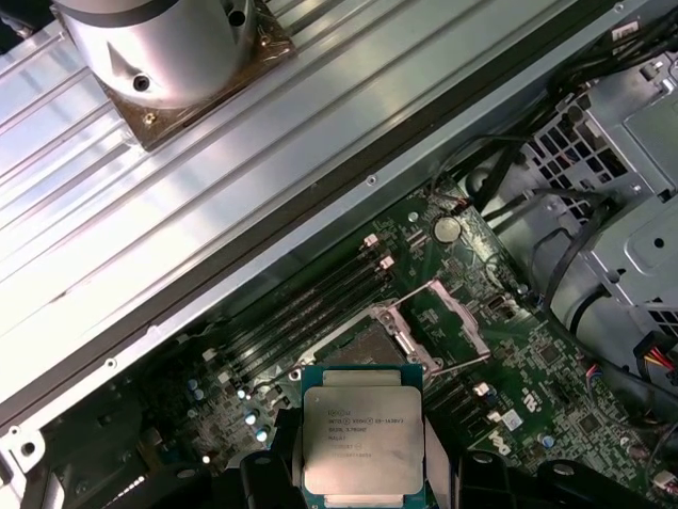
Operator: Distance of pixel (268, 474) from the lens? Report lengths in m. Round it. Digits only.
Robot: 0.10
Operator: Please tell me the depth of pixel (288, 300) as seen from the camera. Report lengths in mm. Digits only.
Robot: 329
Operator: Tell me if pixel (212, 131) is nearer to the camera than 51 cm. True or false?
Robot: true
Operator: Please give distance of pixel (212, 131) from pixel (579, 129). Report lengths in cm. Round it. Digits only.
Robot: 27
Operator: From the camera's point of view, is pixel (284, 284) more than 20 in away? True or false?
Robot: false
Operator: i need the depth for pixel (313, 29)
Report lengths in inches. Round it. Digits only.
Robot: 14
